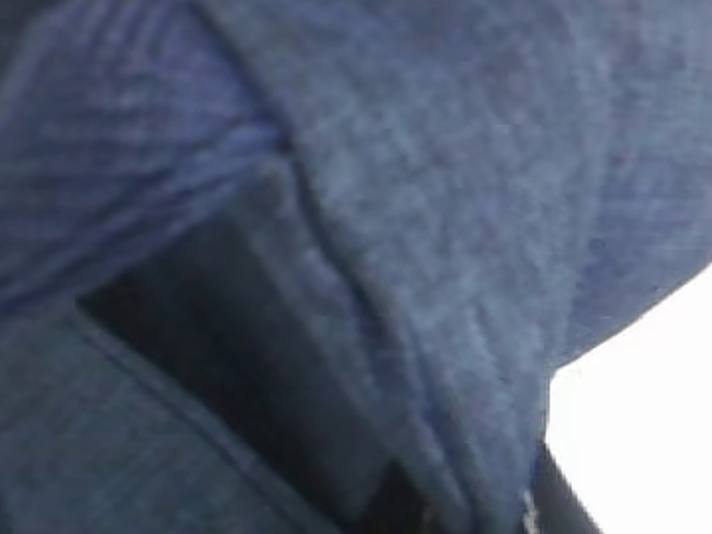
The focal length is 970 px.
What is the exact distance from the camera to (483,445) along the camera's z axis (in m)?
0.097

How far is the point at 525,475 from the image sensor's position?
102mm

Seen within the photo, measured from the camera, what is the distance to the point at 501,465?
0.323ft

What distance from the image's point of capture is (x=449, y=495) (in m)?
0.097
